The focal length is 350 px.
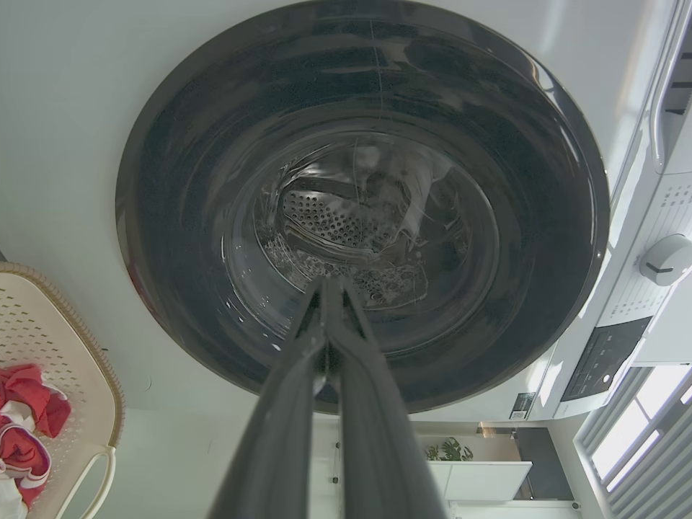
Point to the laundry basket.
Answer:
(16, 328)

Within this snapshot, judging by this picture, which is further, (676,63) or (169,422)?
(169,422)

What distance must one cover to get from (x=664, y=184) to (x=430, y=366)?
1.042ft

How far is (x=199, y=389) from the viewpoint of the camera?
0.490 meters

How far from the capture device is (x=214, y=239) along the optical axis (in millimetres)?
371

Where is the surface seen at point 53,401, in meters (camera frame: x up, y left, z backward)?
(-0.181, 0.371, -0.406)

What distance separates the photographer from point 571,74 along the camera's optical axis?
0.918ft

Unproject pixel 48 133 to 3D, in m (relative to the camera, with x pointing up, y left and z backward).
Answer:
(0.120, 0.281, -0.312)

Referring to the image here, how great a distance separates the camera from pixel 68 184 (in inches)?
13.24

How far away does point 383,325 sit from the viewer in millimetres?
480

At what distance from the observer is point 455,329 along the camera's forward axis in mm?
436

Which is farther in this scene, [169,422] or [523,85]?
[169,422]

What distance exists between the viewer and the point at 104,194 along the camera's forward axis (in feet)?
1.115

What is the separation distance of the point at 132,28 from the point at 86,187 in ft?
0.516

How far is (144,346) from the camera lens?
0.448 meters

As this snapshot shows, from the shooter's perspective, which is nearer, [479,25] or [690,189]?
[479,25]

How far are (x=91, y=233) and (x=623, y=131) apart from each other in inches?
20.61

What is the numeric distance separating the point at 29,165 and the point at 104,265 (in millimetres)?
123
